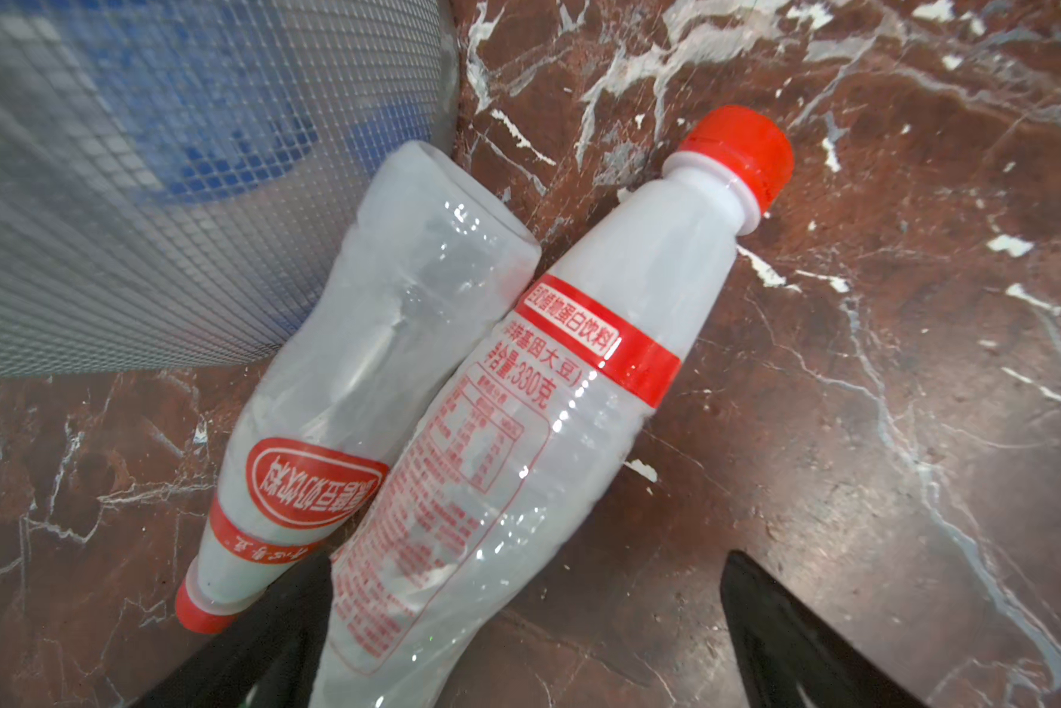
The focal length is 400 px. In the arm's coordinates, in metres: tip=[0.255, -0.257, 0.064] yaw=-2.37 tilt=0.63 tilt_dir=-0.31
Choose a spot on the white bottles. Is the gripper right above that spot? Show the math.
White bottles: at (575, 394)
Spot straight below the gripper: (534, 563)
Gap right in the picture ≈ 0.012 m
Gap up in the picture ≈ 0.040 m
Picture right, in the arm's axes = (cos(yaw), sin(yaw)) = (cos(-2.37), sin(-2.37)) = (-0.717, -0.697)
Picture up, in the arm's axes = (-sin(yaw), cos(yaw)) = (0.697, -0.717)
Move = gap right × picture right + gap up × picture up = 0.012 × (-0.717, -0.697) + 0.040 × (0.697, -0.717) = (0.019, -0.037) m
Goal = tip + move = (0.255, -0.257) + (0.019, -0.037) = (0.274, -0.294) m
Length of the move = √(0.019² + (-0.037)²) = 0.042 m
Lined up (within 0.02 m)? 0.042 ≥ 0.02, so no
